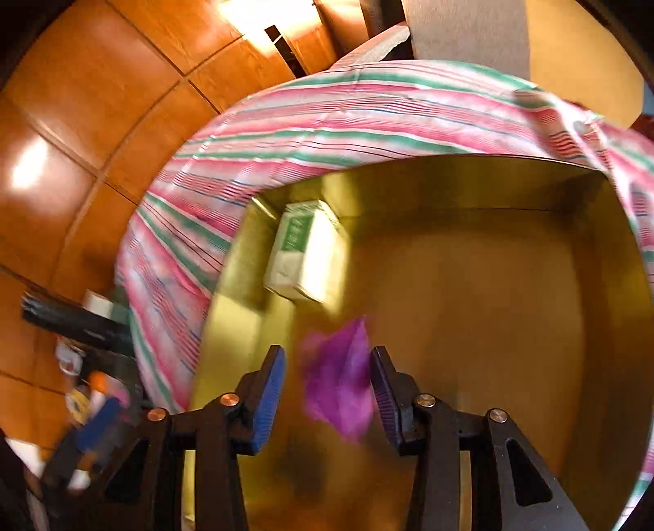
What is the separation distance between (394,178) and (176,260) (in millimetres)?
291

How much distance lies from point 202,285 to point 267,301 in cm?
10.6

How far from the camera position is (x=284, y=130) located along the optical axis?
0.996 ft

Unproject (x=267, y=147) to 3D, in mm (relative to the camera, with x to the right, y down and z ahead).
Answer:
(-81, -193, 306)

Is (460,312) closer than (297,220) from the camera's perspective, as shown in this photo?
Yes

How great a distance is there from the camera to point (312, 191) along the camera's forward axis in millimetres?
173

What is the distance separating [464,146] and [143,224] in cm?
58.1

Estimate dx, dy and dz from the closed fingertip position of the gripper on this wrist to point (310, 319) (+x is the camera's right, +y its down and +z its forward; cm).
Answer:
(-1.2, -1.3, 4.9)

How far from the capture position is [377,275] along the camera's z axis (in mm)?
168

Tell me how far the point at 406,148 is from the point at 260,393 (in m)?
0.226

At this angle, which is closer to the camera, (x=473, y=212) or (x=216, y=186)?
(x=473, y=212)

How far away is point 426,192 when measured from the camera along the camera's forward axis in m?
0.152

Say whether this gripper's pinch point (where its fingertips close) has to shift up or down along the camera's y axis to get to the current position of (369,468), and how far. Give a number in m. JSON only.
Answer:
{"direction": "down", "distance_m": 0.075}

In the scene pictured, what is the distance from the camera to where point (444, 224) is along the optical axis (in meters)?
0.159

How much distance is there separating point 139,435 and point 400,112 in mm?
323

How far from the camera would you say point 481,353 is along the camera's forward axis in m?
0.122

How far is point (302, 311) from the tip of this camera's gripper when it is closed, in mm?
59

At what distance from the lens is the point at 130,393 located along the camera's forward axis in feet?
0.900

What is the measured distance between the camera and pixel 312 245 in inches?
6.52

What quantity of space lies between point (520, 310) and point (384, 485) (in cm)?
13.5

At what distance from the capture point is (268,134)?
32.1 cm

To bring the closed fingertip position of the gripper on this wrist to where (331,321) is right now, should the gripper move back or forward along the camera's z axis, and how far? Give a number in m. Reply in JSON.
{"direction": "forward", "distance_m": 0.041}

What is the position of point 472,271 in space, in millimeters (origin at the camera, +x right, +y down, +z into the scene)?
(93, -9, 140)

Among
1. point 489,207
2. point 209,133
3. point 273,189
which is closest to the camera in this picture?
point 489,207

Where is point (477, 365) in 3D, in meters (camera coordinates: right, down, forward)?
(0.087, 0.046, 0.120)

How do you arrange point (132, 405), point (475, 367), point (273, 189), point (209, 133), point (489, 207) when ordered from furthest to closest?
1. point (209, 133)
2. point (132, 405)
3. point (273, 189)
4. point (489, 207)
5. point (475, 367)

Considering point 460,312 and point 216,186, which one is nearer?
point 460,312
